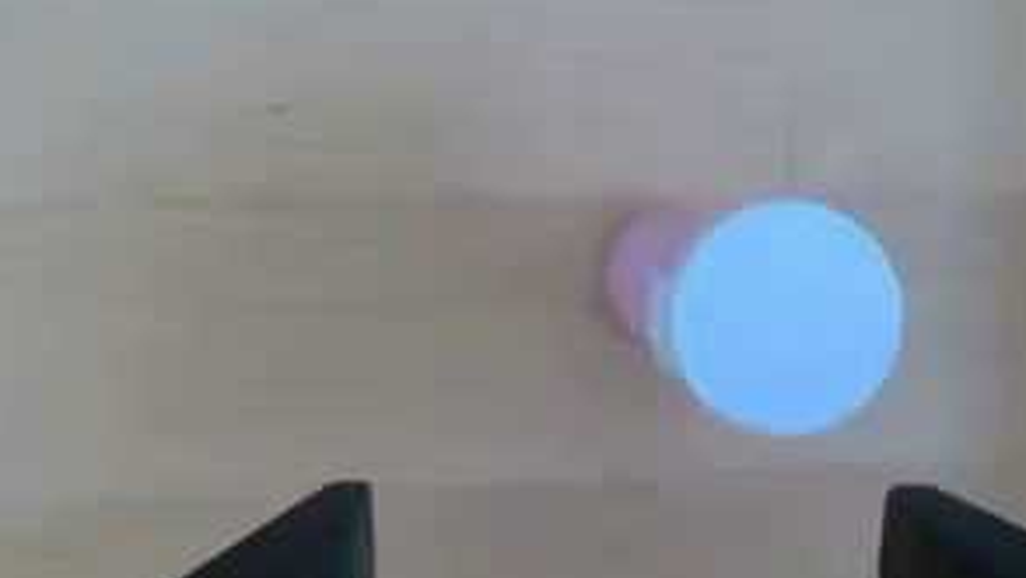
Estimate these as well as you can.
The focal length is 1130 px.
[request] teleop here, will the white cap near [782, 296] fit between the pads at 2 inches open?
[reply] yes
